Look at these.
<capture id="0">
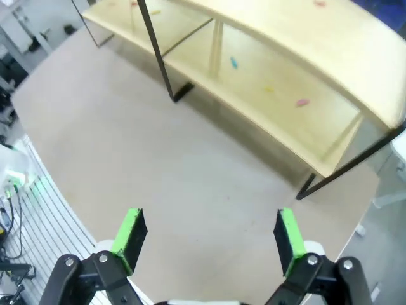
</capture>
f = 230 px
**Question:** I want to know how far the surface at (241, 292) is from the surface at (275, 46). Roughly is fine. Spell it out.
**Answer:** Forty-six centimetres

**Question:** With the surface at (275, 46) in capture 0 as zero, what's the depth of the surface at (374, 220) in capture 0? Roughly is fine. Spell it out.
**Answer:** Ninety-three centimetres

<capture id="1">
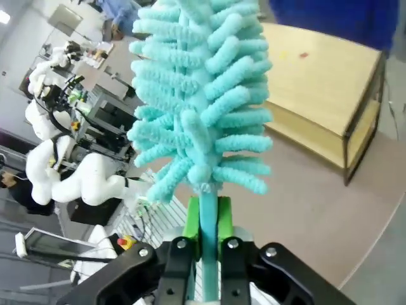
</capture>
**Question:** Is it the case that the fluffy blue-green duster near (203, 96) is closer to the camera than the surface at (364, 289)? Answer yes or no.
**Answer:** Yes

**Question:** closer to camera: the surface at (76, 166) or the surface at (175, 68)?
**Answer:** The surface at (175, 68)

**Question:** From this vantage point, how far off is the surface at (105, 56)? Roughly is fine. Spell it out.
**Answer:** Two hundred four centimetres

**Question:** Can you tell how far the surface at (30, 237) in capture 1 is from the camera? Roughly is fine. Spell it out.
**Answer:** Eighty centimetres

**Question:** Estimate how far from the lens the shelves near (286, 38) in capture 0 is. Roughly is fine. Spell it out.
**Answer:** Twenty-two centimetres

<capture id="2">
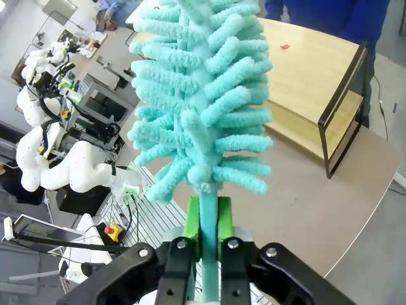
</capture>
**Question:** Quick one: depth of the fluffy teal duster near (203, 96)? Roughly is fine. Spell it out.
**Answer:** Ten centimetres

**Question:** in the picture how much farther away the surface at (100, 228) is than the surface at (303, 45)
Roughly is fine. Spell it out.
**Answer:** Eighty centimetres

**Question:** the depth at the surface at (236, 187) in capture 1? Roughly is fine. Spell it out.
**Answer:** Seventy-nine centimetres

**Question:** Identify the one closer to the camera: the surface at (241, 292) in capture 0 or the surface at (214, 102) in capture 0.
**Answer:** The surface at (241, 292) in capture 0

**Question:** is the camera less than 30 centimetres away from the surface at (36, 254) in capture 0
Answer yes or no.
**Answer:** No

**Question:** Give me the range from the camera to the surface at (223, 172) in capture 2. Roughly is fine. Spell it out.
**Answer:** Eleven centimetres

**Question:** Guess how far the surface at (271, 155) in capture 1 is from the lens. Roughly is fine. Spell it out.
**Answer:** Seventy-five centimetres

